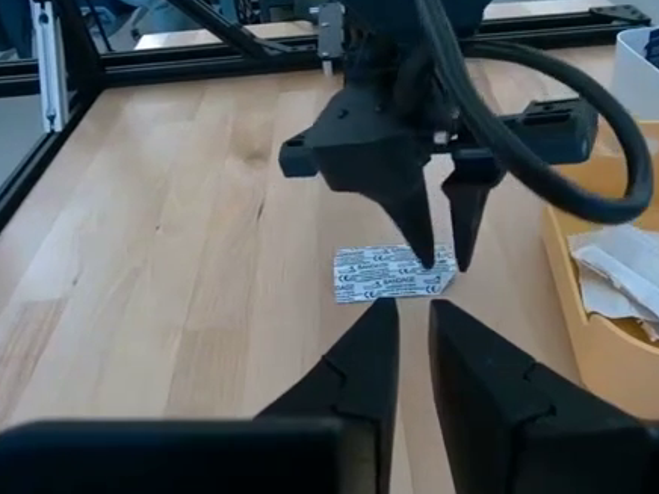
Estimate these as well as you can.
<question>quick check: pixel [34, 260] or pixel [105, 355] closer to cam?</question>
<answer>pixel [105, 355]</answer>
<question>Is pixel [14, 103] nearer the camera than pixel [50, 384] is? Answer yes or no.</question>
<answer>no</answer>
<question>In this photo, does pixel [284, 89] lie less than 270 mm from the point the shot was taken from? Answer yes or no.</question>
<answer>no</answer>
